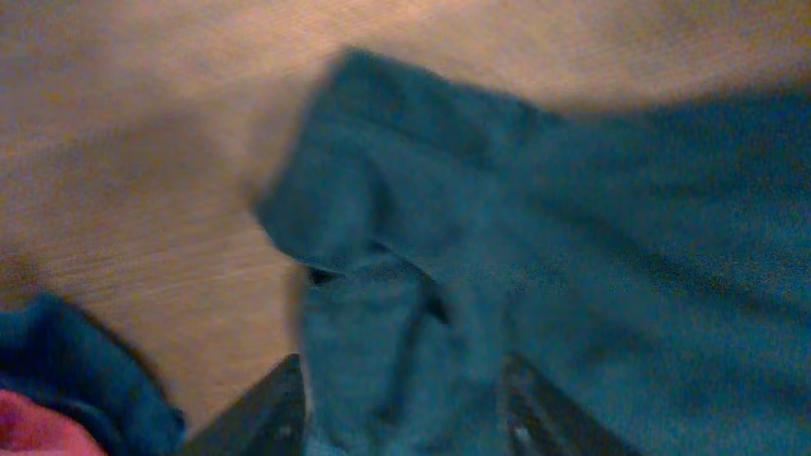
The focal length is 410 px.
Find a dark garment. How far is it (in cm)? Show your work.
Location: (66, 366)
Endpoints: (67, 414), (112, 342)
Size in the image = √((112 − 67)² + (414 − 342)²) = 85 px
Real size ≈ 4.4 cm
Depth = focal length × real size ÷ size in the image = 410 × 4.4 ÷ 85 = 21.2 cm
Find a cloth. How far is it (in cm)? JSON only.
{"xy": [587, 245], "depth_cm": 19.7}
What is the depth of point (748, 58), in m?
0.186
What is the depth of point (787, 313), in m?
0.184
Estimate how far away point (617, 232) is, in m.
0.195
